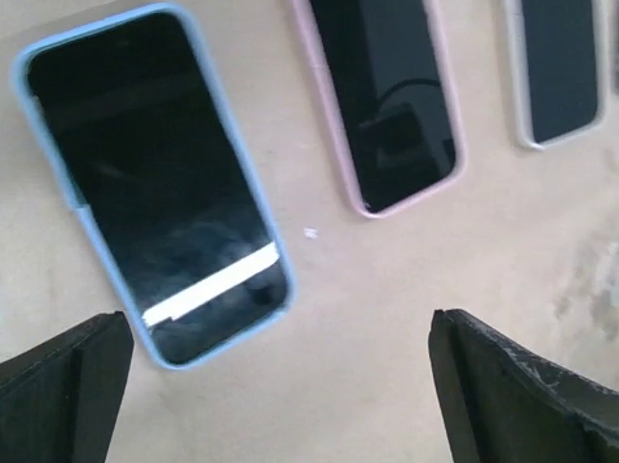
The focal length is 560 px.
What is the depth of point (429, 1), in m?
0.29
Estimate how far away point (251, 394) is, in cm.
29.1
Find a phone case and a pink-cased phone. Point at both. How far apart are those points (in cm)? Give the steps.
Phone case: pixel (162, 7), depth ≈ 22.9 cm
Pink-cased phone: pixel (305, 18), depth ≈ 25.8 cm
Difference in the image plane ≈ 5.8 cm
Depth difference = 25.8 − 22.9 = 2.9 cm
Straight-line distance = √(difference in the image plane² + depth difference²) = √(5.8² + 2.9²) = 6.5 cm
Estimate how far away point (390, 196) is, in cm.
29.6
